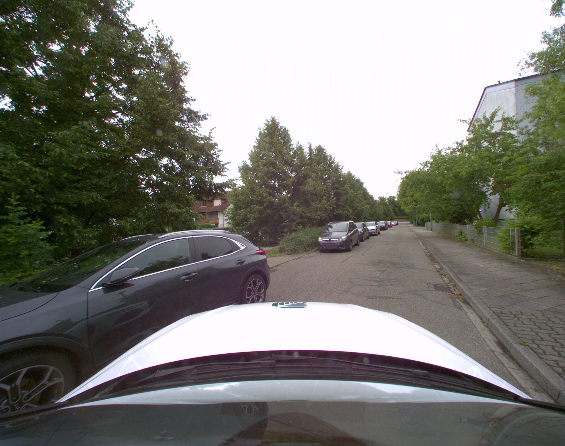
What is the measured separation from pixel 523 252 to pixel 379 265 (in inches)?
168

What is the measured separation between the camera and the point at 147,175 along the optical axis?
6637 millimetres

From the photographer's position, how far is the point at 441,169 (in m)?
13.6

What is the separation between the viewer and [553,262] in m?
5.77

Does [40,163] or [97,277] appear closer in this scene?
[97,277]

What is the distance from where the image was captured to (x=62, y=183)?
16.1ft

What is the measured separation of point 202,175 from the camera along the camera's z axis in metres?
8.07

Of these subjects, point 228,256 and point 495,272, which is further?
point 495,272

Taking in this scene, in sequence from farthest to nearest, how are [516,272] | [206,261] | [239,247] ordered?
1. [516,272]
2. [239,247]
3. [206,261]

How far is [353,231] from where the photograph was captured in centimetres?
1208

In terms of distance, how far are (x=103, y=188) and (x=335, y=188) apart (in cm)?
2078

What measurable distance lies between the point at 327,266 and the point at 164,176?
5.94 m

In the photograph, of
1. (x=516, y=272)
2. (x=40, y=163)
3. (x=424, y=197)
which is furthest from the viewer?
(x=424, y=197)

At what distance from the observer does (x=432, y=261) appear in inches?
309

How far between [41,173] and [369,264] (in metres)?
8.67

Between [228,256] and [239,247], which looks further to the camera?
[239,247]

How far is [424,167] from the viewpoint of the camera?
633 inches

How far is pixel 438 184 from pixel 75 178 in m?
20.2

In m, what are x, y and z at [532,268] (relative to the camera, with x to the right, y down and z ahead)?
(6.37, 1.20, 5.48)

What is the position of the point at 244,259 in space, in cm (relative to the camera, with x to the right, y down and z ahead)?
(-72, 64, 360)

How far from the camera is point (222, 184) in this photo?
26.5ft

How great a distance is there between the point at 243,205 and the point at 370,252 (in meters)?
9.20

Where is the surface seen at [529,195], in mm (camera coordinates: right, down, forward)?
(7190, -766, 6258)
